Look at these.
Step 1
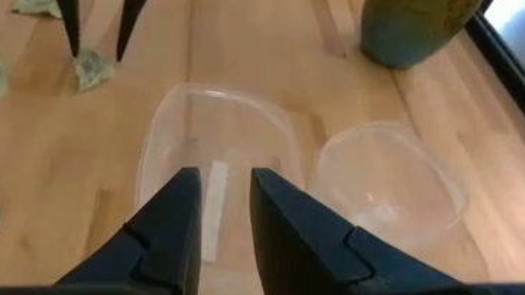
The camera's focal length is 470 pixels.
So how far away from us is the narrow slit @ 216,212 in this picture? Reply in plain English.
The narrow slit @ 216,212 sits about 31.8 centimetres away.
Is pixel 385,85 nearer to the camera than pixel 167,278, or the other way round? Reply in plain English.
Should be pixel 167,278.
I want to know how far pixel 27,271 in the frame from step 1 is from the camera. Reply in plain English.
25.3 centimetres.
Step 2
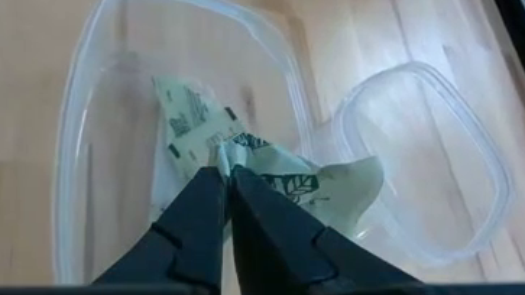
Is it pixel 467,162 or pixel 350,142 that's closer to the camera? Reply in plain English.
The closer one is pixel 350,142.
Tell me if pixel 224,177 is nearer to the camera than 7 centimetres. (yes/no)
no
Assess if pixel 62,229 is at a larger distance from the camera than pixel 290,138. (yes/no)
no
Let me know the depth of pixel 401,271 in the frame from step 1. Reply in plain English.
Pixel 401,271 in the frame from step 1 sits about 6.8 centimetres away.
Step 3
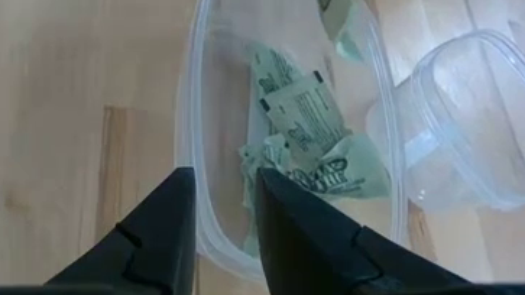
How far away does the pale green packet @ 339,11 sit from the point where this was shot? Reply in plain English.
About 18.0 centimetres.
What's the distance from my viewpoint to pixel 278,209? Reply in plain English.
Roughly 9.1 centimetres.
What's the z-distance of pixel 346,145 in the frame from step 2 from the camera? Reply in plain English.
The camera is 20.4 centimetres from pixel 346,145 in the frame from step 2.
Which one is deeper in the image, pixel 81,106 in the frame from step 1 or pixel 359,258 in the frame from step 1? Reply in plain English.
Pixel 81,106 in the frame from step 1, by depth.
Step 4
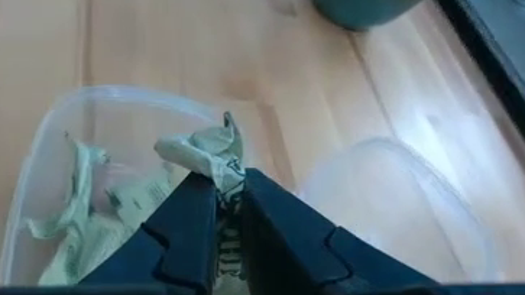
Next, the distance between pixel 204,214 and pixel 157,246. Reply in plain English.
Looks like 1.4 centimetres.
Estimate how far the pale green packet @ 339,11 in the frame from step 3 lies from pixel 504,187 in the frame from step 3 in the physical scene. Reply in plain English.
About 19.6 centimetres apart.
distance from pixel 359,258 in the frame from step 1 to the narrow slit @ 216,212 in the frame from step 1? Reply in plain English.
The distance is about 25.3 centimetres.
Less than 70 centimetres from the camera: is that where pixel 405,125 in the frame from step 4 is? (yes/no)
yes
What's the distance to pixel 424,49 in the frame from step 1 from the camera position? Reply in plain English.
It's roughly 48.2 centimetres from the lens.
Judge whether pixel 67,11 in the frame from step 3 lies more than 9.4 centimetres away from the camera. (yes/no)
yes
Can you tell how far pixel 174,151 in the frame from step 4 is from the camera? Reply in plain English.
Maybe 11.6 centimetres.
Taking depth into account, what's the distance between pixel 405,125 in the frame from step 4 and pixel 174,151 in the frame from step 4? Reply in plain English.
Estimated: 27.1 centimetres.
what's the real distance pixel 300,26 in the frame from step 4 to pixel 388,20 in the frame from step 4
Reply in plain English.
It's about 7.5 centimetres.
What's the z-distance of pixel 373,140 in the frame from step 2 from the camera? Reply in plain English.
About 29.0 centimetres.
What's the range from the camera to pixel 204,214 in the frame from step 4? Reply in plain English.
Estimated at 8.1 centimetres.
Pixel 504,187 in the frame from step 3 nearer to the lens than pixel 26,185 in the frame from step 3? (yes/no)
no
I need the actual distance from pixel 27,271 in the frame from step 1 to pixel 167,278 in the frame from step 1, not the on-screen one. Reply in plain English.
I get 23.1 centimetres.
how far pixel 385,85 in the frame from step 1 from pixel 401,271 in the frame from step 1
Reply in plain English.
The distance is about 43.6 centimetres.
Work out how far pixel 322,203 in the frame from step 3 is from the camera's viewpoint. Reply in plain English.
About 9.1 centimetres.
